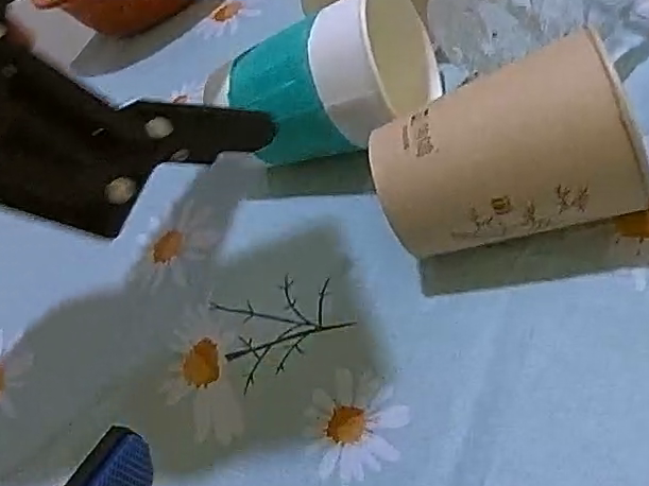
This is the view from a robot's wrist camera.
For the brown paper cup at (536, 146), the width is 5.5cm.
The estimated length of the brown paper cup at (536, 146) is 8.6cm.
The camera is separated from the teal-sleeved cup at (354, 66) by 24.0cm.
